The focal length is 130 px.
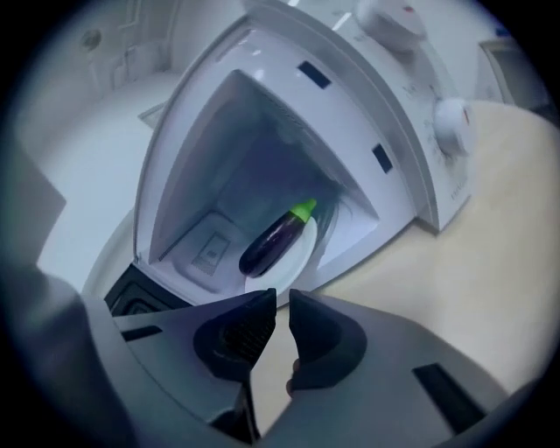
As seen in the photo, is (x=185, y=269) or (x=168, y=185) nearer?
(x=168, y=185)

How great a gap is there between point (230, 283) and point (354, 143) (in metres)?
0.323

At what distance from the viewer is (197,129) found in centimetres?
8.0

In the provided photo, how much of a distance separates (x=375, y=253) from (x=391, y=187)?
0.091 metres

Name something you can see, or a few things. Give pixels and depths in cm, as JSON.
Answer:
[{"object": "eggplant", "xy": [277, 238], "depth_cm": 17.9}, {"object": "microwave", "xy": [262, 175], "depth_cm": 32.4}]

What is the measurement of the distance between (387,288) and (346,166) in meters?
0.135

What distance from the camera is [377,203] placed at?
10.9 cm

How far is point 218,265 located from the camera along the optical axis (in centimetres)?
29.2

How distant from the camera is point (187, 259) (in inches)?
9.17

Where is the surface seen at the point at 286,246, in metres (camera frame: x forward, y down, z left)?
(0.182, 0.028, -0.005)

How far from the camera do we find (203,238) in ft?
0.975

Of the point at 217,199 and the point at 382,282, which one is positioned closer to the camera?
the point at 382,282

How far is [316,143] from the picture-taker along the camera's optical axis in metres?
0.105

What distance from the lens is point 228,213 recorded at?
385 millimetres

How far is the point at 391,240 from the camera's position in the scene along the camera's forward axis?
0.144 meters

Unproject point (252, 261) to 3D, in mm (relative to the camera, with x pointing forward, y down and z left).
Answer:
(190, 52, 45)

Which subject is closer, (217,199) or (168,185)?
(168,185)

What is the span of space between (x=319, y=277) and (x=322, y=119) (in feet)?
0.542
